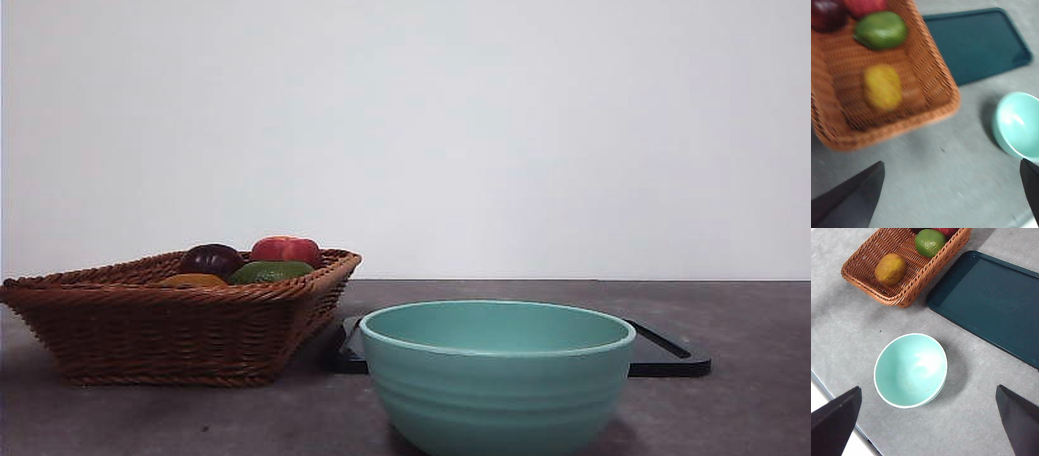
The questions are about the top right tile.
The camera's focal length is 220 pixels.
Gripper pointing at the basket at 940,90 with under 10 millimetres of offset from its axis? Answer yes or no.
no
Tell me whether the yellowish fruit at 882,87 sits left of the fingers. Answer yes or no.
yes
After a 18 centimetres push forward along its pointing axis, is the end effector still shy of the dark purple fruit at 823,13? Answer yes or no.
yes
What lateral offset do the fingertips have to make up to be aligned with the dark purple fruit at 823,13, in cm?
left 18.6
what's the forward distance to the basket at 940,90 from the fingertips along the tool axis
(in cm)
23.3
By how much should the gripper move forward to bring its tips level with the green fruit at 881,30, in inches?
9.8
